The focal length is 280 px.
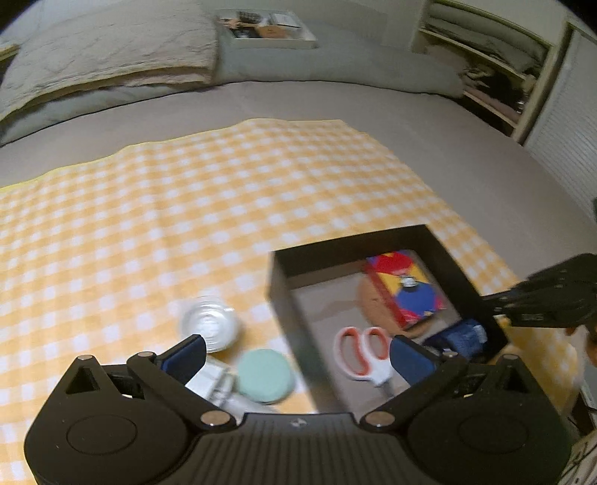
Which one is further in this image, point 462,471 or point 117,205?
point 117,205

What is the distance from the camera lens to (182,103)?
0.598 m

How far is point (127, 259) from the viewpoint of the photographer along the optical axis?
0.294 metres

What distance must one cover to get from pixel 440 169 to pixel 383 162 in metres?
0.168

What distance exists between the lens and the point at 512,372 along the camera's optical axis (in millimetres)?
73

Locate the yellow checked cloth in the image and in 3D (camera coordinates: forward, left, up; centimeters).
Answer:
(187, 208), at (36.2, 15.4, 8.9)

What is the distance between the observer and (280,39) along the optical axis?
70.4cm

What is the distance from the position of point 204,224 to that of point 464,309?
33.9 cm

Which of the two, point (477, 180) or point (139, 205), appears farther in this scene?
point (477, 180)

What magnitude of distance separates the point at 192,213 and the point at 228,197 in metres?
0.059

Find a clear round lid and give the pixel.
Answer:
[210,322]

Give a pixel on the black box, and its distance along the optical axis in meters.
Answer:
(462, 275), 0.274 meters

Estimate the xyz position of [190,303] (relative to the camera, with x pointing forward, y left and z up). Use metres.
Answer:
(0.242, 0.098, -0.029)

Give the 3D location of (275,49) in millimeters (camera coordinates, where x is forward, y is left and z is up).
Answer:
(720, 74, 758)

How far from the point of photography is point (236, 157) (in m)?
0.451

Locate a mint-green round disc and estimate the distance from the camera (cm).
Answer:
(265, 374), 23.2 cm

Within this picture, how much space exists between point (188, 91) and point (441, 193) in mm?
743

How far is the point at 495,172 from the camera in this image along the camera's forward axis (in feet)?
2.139

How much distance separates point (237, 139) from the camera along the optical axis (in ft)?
1.591

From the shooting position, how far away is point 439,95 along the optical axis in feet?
3.595

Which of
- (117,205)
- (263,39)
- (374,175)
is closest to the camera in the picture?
(117,205)
